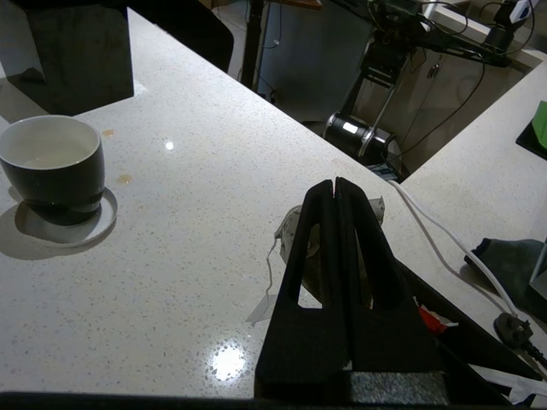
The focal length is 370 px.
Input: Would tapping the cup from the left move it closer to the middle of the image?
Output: Yes.
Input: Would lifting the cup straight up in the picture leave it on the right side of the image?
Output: No.
